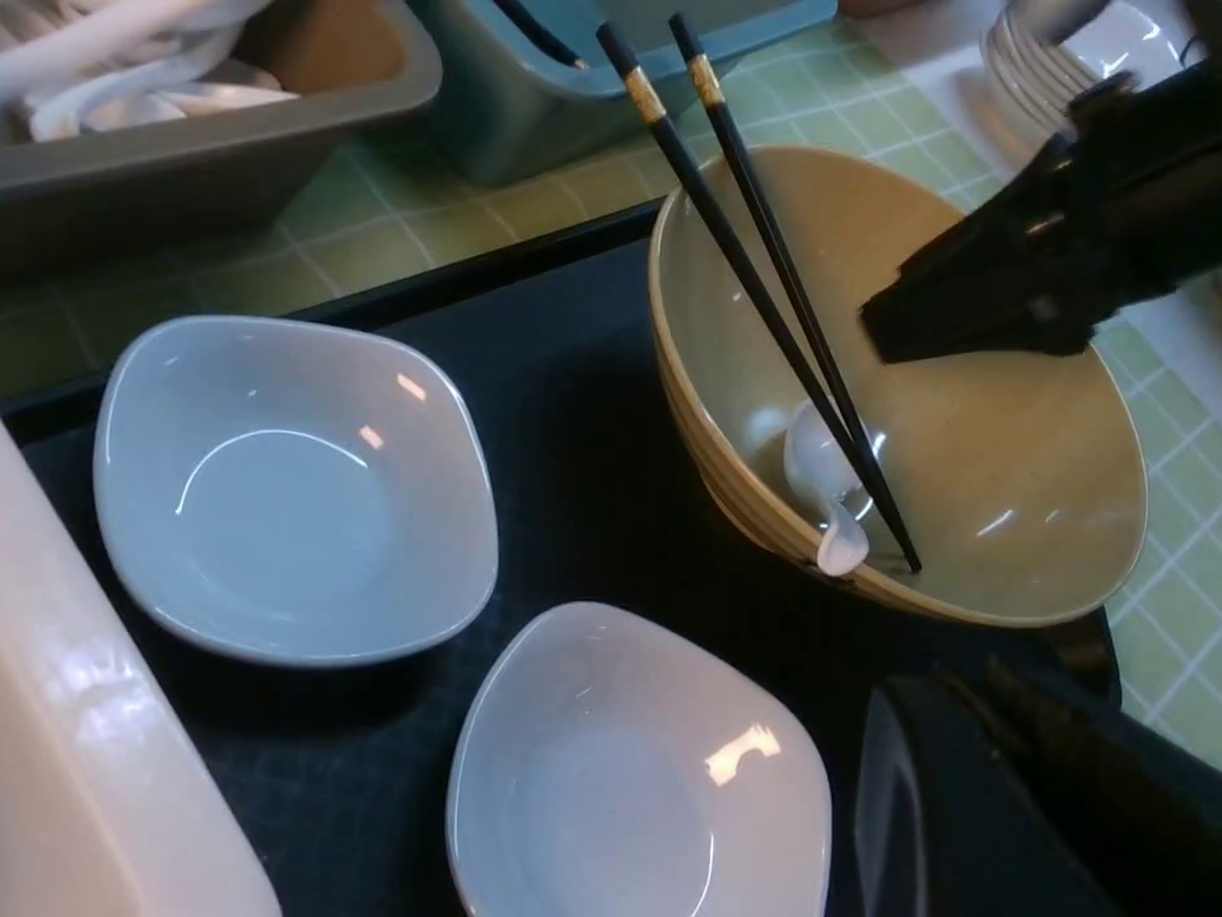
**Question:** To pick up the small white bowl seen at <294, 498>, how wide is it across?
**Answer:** 12.6 cm

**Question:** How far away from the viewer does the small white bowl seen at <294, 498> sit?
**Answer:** 39.2 cm

